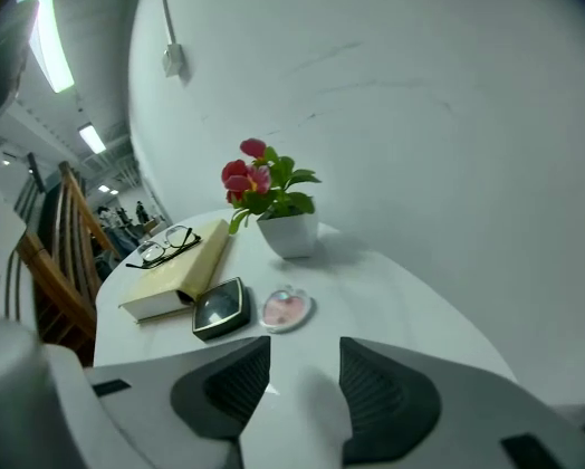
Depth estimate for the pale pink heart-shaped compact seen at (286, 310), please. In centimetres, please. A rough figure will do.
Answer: 16
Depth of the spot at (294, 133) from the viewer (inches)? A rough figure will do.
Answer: 12
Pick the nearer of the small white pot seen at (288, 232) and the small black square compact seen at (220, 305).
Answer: small black square compact
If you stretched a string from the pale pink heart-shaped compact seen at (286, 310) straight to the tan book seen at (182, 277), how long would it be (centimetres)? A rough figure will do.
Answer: 15
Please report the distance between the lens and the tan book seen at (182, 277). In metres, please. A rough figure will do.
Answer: 0.20
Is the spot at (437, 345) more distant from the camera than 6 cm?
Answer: yep
